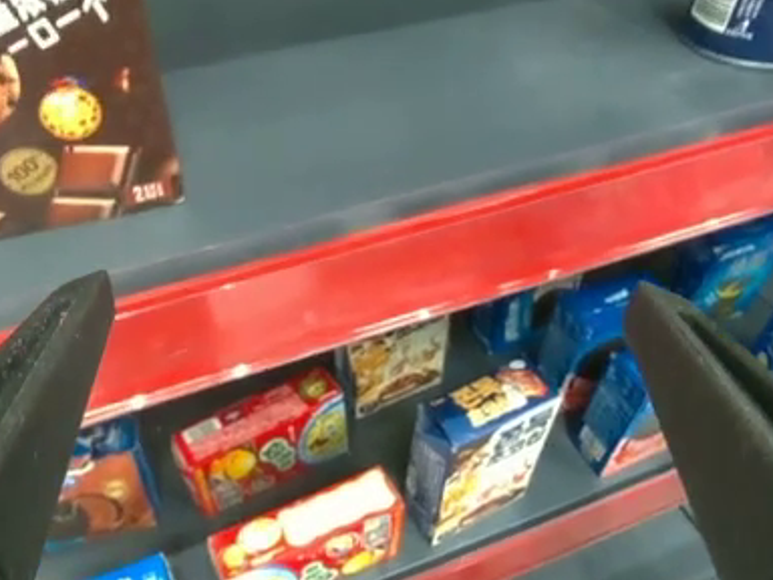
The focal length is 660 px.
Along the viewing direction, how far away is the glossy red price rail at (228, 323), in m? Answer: 0.256
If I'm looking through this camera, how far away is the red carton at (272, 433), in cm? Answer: 59.6
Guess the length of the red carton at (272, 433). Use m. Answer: 0.157
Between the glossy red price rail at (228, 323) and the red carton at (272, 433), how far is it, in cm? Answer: 35.3
